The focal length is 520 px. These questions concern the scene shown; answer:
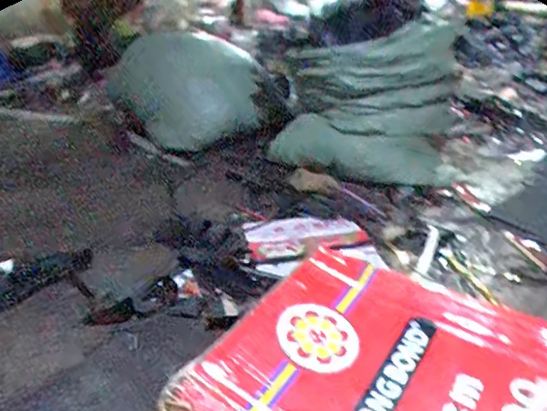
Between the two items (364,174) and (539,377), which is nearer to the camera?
(539,377)

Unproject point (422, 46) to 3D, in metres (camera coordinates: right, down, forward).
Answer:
(0.459, -0.487, 1.584)

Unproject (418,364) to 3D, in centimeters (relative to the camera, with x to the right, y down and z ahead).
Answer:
(11.2, 12.3, 39.8)

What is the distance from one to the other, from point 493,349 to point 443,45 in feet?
4.564

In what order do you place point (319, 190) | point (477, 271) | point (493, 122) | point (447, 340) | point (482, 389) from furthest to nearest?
point (493, 122) → point (319, 190) → point (477, 271) → point (447, 340) → point (482, 389)

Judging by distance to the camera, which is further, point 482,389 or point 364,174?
point 364,174

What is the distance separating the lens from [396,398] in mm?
376

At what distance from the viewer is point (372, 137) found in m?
1.671

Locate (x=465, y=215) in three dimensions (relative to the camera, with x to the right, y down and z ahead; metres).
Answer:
(0.575, 0.031, 1.541)

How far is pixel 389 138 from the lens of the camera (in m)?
1.710

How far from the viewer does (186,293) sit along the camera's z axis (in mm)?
1229

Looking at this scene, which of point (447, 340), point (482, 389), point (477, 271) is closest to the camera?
point (482, 389)

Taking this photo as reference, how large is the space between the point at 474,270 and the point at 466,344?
93.8 centimetres

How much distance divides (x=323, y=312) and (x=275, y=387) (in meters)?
0.085

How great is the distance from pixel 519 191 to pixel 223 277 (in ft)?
3.312

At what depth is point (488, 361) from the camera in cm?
39.5

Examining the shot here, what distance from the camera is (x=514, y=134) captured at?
6.848ft

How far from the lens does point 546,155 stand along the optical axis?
1908 millimetres

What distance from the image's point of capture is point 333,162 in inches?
64.87

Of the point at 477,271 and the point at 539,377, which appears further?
the point at 477,271

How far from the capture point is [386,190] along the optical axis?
1.615 m

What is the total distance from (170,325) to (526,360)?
0.940 m

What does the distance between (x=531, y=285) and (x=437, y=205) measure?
0.410 m
